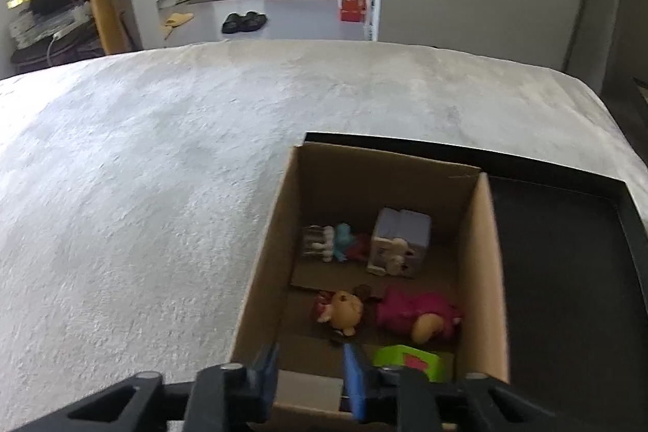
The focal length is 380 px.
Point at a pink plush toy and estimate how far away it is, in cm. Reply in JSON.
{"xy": [425, 316], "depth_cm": 25.4}
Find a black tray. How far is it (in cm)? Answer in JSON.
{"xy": [588, 311], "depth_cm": 28.3}
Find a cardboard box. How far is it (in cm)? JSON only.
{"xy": [331, 183], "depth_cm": 29.3}
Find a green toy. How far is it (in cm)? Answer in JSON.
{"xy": [408, 353], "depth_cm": 21.9}
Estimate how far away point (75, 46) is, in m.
1.037
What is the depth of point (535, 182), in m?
0.374
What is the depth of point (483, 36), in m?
1.276
